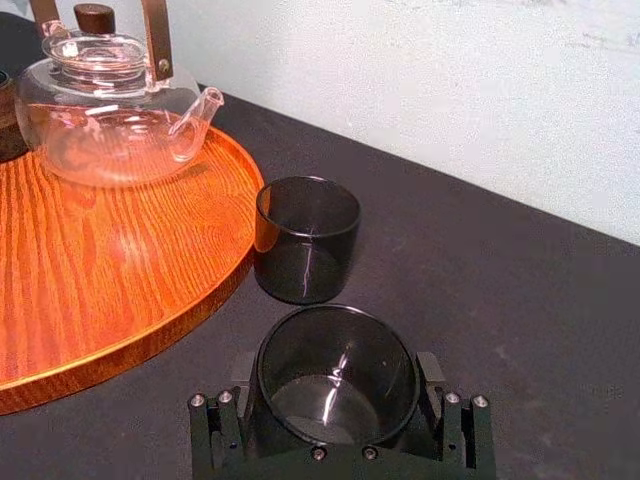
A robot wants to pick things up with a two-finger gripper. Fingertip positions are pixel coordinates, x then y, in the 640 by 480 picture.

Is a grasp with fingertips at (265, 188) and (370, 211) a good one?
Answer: No

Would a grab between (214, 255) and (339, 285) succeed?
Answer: No

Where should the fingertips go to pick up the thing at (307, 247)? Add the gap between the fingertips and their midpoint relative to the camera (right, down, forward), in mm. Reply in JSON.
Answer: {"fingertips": [[239, 232], [369, 248]], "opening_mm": 87, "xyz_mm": [-11, -3, 262]}

